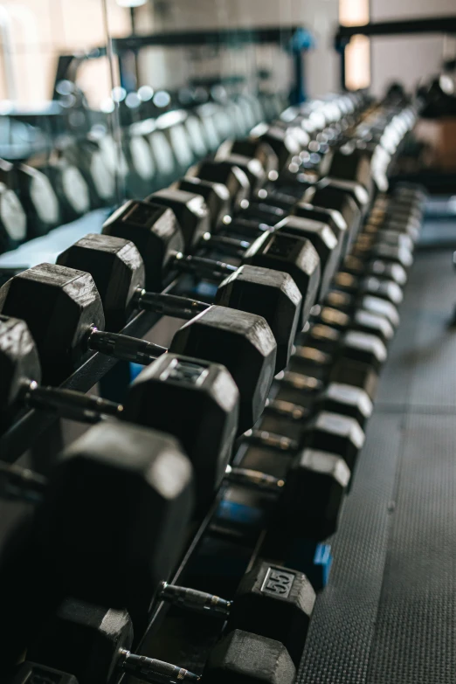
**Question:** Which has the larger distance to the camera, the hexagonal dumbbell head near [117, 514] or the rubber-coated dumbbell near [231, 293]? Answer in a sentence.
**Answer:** Depth comparison of the hexagonal dumbbell head near [117, 514] and the rubber-coated dumbbell near [231, 293]: the farther is the rubber-coated dumbbell.

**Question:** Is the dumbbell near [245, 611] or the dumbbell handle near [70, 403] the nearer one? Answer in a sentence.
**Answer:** For the dumbbell near [245, 611] versus the dumbbell handle near [70, 403], closer to the camera is the dumbbell handle.

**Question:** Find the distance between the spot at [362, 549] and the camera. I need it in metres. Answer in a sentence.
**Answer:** Looking through the camera, the spot at [362, 549] is about 2.06 m away.

